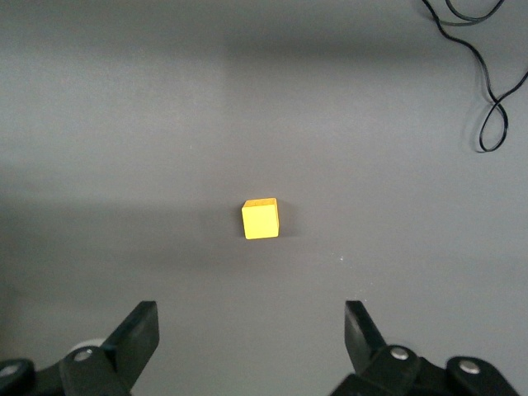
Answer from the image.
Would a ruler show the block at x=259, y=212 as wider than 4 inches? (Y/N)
N
